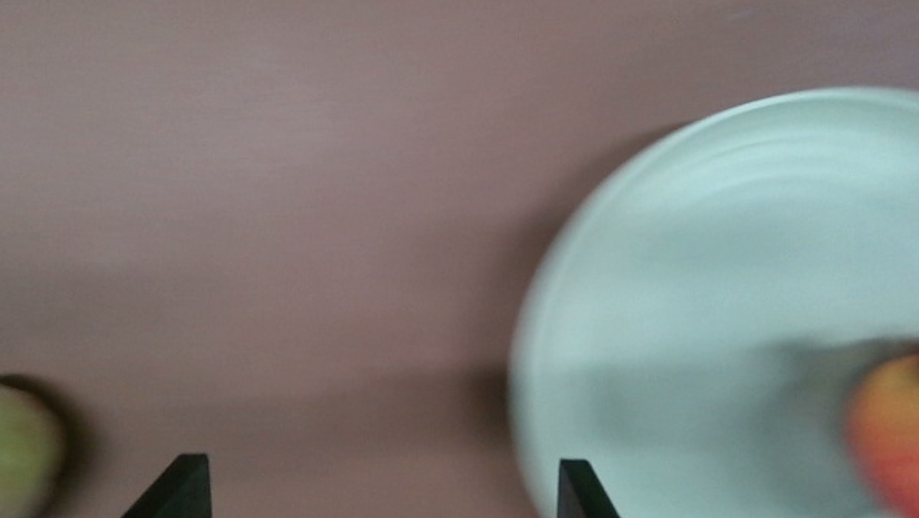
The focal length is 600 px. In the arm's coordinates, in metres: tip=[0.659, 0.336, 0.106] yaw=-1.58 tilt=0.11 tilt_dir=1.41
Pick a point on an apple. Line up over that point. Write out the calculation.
Apple: pixel (891, 436)
Spot straight below the gripper: (429, 360)
Offset right in the picture ≈ 0.173 m
Offset up in the picture ≈ -0.013 m
Picture right, in the arm's axes = (cos(yaw), sin(yaw)) = (cos(-1.58), sin(-1.58)) = (-0.009, -1.000)
Picture up, in the arm's axes = (-sin(yaw), cos(yaw)) = (1.000, -0.009)
Move = offset right × picture right + offset up × picture up = 0.173 × (-0.009, -1.000) + (-0.013) × (1.000, -0.009) = (-0.015, -0.173) m
Goal = tip + move = (0.659, 0.336) + (-0.015, -0.173) = (0.644, 0.163) m
Length of the move = √((-0.015)² + (-0.173)²) = 0.174 m
Lined up before the move (within 0.02 m)? 0.174 ≥ 0.02, so no
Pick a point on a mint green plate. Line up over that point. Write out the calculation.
Mint green plate: pixel (703, 282)
Spot straight below the gripper: (429, 360)
Offset right in the picture ≈ 0.118 m
Offset up in the picture ≈ 0.038 m
Picture right, in the arm's axes = (cos(yaw), sin(yaw)) = (cos(-1.58), sin(-1.58)) = (-0.009, -1.000)
Picture up, in the arm's axes = (-sin(yaw), cos(yaw)) = (1.000, -0.009)
Move = offset right × picture right + offset up × picture up = 0.118 × (-0.009, -1.000) + 0.038 × (1.000, -0.009) = (0.037, -0.118) m
Goal = tip + move = (0.659, 0.336) + (0.037, -0.118) = (0.696, 0.218) m
Length of the move = √(0.037² + (-0.118)²) = 0.124 m
Lined up before the move (within 0.02 m)? 0.124 ≥ 0.02, so no
